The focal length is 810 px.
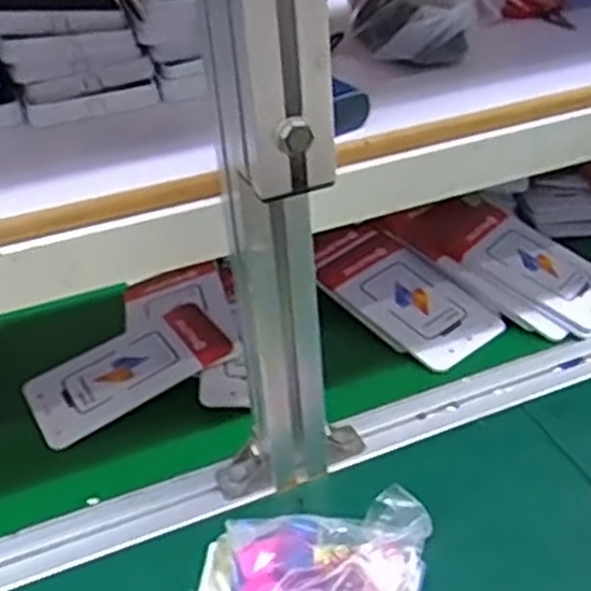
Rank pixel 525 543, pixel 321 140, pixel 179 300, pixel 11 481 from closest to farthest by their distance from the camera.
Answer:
pixel 321 140 < pixel 525 543 < pixel 11 481 < pixel 179 300

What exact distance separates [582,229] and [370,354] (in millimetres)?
295

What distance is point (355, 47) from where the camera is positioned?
2.025 feet

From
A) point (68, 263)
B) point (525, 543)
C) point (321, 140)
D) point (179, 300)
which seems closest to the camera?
point (321, 140)

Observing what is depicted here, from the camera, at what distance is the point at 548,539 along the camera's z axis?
52.5 cm

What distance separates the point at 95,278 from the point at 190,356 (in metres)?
0.19

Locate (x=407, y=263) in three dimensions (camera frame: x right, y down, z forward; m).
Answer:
(0.103, -0.030, 0.739)

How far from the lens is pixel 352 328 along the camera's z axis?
2.352 feet

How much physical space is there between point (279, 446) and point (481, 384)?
0.636ft

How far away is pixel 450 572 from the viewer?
1.660 ft

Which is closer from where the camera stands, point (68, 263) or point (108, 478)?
point (68, 263)

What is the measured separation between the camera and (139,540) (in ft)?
1.80

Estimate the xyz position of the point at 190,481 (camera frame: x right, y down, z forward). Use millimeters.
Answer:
(-74, 130, 577)

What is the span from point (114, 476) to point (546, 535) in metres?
0.31

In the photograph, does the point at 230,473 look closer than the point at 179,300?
Yes

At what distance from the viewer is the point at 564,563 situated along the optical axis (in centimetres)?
51.3

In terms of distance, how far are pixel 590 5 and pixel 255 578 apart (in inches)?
20.30

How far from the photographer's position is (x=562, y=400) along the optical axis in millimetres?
628

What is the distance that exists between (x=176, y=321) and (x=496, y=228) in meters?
0.31

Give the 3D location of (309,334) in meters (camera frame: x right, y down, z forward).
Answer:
(0.009, 0.024, 0.510)

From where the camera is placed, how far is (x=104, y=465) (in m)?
0.61

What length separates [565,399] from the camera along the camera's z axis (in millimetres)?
629

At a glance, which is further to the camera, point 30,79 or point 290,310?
point 30,79
